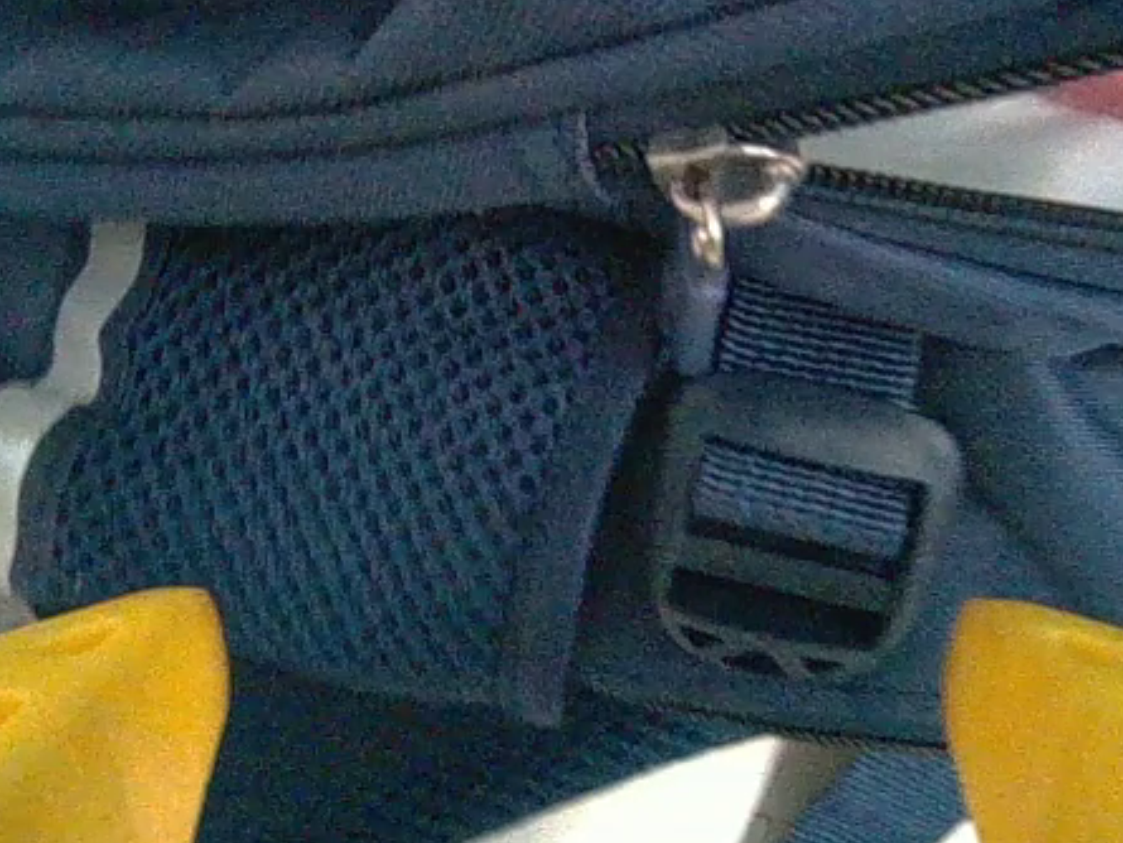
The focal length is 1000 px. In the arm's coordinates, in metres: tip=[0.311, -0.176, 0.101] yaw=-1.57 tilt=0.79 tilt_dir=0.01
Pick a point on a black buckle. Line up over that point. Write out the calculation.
Black buckle: pixel (796, 531)
Where the gripper would land: (585, 646)
Error right in the picture ≈ 0.022 m
Error up in the picture ≈ 0.012 m
Picture right, in the arm's axes = (cos(yaw), sin(yaw)) = (cos(-1.57), sin(-1.57)) = (0.001, -1.000)
Picture up, in the arm's axes = (-sin(yaw), cos(yaw)) = (1.000, 0.001)
Move = error right × picture right + error up × picture up = 0.022 × (0.001, -1.000) + 0.012 × (1.000, 0.001) = (0.012, -0.022) m
Target = tip + move = (0.311, -0.176) + (0.012, -0.022) = (0.323, -0.198) m
Distance to move = √(0.012² + (-0.022)²) = 0.025 m
Lined up to begin with (within 0.02 m)? 0.025 ≥ 0.02, so no
